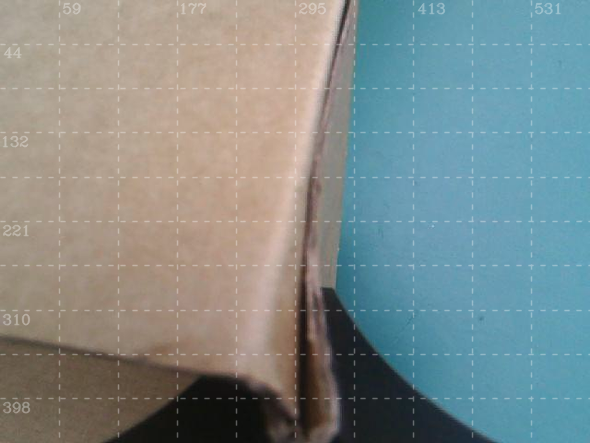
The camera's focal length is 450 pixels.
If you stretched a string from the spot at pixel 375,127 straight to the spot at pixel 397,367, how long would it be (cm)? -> 15
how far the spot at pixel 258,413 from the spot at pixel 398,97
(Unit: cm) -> 27
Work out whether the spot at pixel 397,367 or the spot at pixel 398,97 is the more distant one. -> spot at pixel 398,97
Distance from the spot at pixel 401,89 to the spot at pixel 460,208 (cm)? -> 9
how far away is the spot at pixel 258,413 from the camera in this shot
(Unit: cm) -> 7
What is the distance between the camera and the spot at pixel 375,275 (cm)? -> 28
